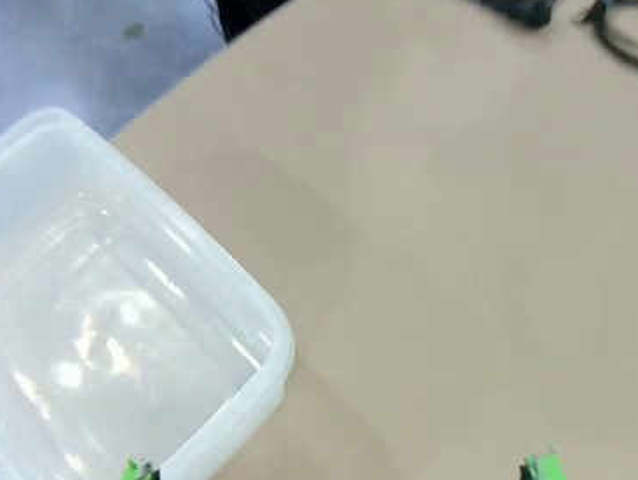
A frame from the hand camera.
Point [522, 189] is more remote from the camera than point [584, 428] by eleven centimetres.
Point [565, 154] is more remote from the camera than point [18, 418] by ten centimetres.
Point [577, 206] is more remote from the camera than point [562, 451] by eleven centimetres.
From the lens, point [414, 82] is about sixty-four centimetres away.
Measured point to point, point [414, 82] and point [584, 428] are thirty-eight centimetres apart.
